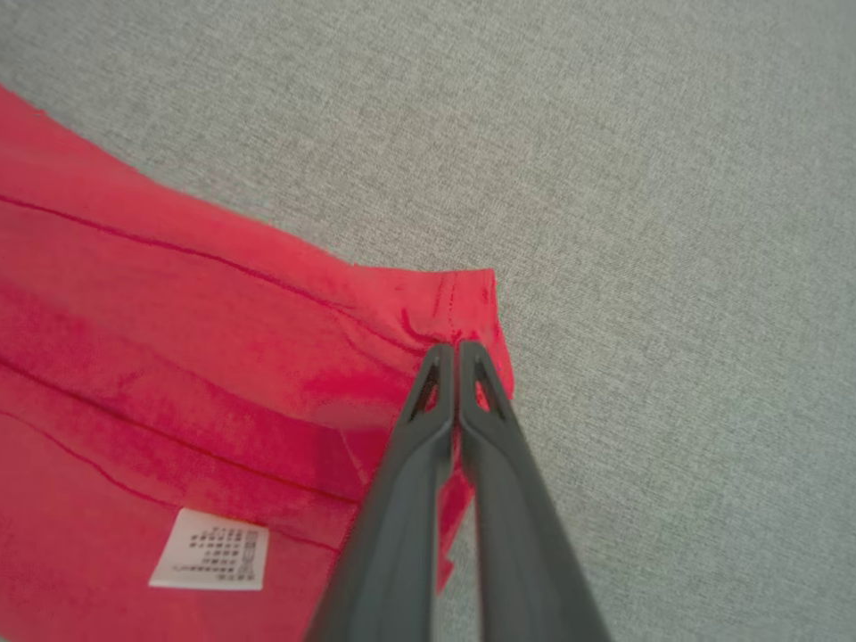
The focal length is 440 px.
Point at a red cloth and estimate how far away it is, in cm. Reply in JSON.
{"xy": [140, 362], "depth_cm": 13.2}
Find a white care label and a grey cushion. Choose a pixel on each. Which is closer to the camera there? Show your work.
White care label: at (215, 549), depth ≈ 12.2 cm
Grey cushion: at (714, 168), depth ≈ 19.2 cm
Compare the depths: 12.2 < 19.2
Answer: white care label
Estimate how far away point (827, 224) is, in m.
0.203
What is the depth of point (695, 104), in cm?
19.6
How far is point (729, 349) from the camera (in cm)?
18.1
